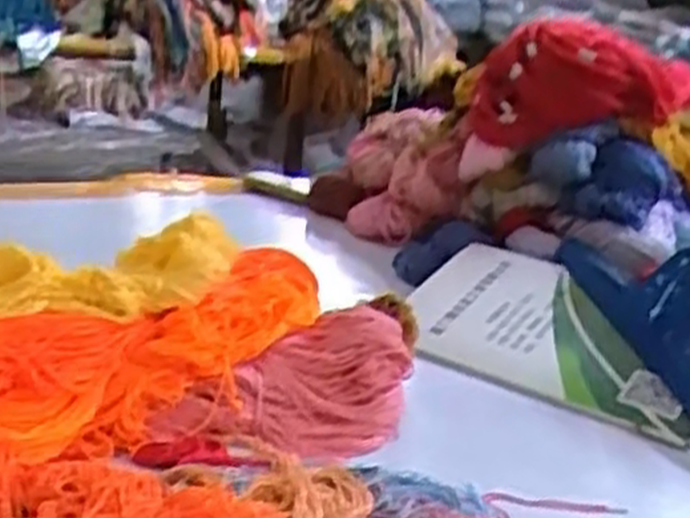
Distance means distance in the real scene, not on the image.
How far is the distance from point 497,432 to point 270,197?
74.1cm

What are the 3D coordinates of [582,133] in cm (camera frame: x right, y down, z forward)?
(27.7, -14.7, 118.6)

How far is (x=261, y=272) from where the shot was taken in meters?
0.86

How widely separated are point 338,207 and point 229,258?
60.0 centimetres

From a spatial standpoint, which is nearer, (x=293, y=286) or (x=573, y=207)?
(x=293, y=286)

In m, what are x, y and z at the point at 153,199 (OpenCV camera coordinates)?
(-0.283, -0.088, 1.461)

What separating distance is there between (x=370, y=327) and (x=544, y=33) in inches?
21.15

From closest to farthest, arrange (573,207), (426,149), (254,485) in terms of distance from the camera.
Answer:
(254,485), (573,207), (426,149)

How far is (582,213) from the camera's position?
116.6 cm

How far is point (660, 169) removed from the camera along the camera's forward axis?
3.816ft

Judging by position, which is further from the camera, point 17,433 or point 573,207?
point 573,207

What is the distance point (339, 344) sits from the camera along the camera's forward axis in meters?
0.81

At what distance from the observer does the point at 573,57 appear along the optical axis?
1.19 meters

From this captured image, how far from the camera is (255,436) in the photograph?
0.76m

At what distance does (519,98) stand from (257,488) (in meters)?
0.71

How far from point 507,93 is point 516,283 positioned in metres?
0.25

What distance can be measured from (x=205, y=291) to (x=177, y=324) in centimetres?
3.9

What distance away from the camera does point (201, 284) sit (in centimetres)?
77.6

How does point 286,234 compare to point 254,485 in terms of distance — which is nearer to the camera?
point 254,485

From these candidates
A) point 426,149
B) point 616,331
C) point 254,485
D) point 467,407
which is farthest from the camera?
point 426,149

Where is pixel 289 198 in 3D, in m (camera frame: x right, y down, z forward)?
(-0.086, -0.093, 1.527)

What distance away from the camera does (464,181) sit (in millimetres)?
1274

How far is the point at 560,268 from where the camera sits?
1093 mm
